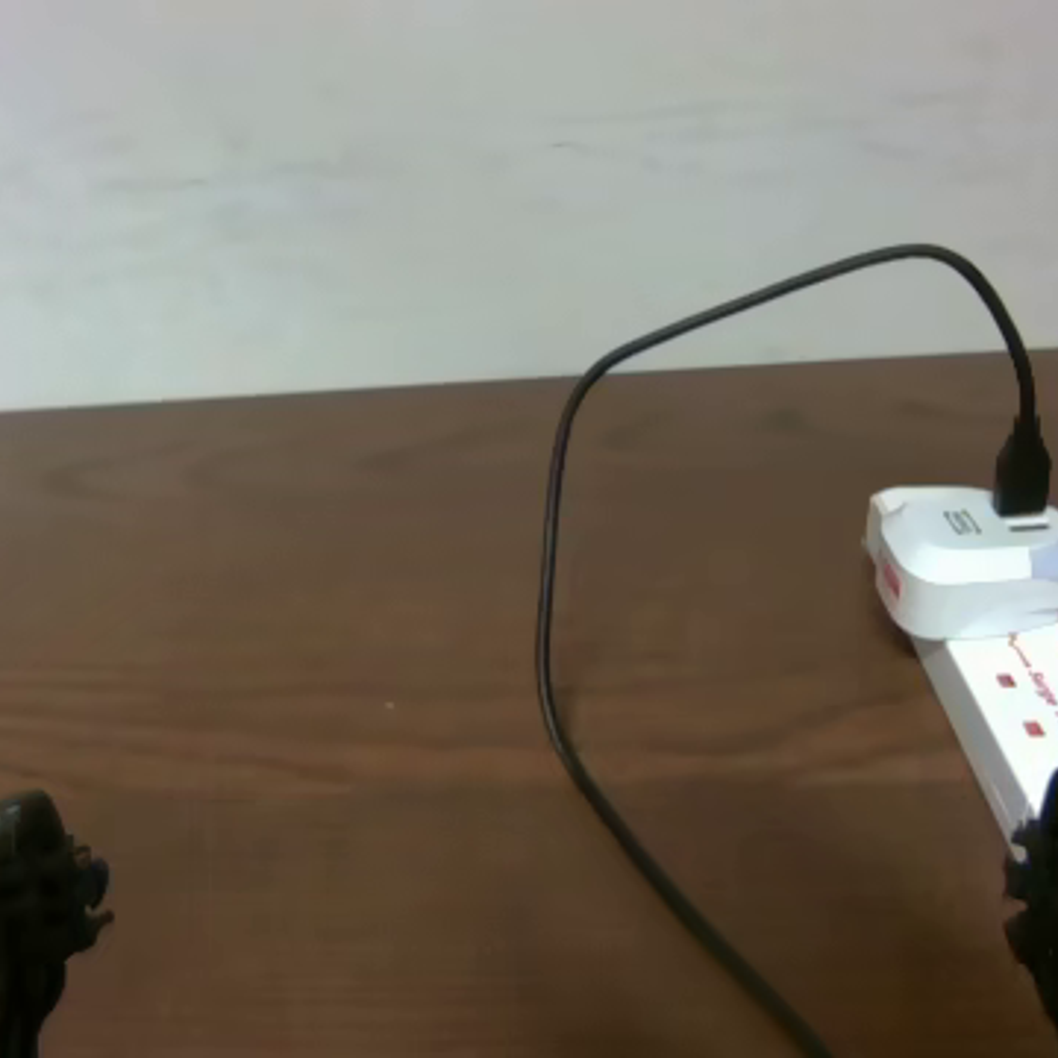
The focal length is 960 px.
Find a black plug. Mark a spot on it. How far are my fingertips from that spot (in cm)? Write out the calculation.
Where the fingertips would meet: at (527, 874), depth ≈ 9.5 cm
Black plug: at (1024, 465), depth ≈ 32.4 cm
Ahead = object depth − fingertip depth = 32.4 − 9.5 = 22.9 cm
Right of the fingertips ≈ 16.9 cm
Down from the fingertips ≈ -5.5 cm
Total distance = √(ahead² + right² + down²) = √(22.9² + 16.9² + (-5.5)²) = 29.0 cm
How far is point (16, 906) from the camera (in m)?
0.079
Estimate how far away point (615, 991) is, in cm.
25.4
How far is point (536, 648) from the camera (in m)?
0.379
